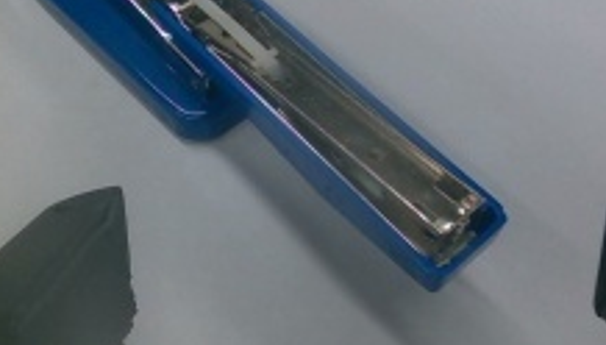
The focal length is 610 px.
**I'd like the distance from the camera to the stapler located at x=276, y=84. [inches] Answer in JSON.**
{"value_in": 6.2}

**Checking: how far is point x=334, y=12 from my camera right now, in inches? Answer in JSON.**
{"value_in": 8.4}

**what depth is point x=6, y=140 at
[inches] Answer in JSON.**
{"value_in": 7.4}

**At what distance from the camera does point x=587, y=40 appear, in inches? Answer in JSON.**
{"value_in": 8.1}

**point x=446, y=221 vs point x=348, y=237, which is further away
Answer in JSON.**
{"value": "point x=348, y=237"}

